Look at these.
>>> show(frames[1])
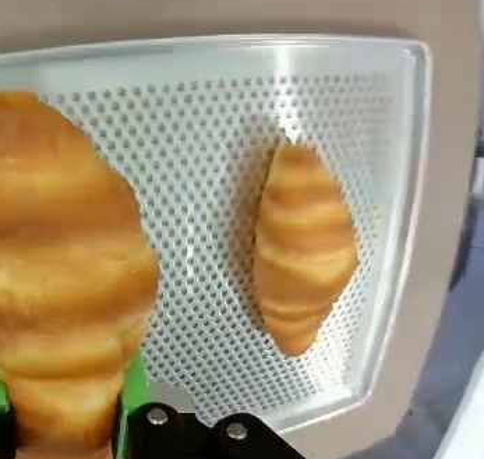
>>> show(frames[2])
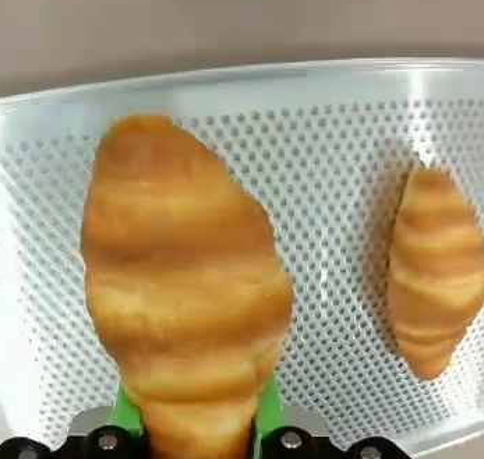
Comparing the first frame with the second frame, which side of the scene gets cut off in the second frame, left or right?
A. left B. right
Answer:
B.
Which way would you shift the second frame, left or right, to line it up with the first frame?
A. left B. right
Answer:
A.
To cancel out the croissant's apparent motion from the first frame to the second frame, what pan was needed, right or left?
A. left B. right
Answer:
B.
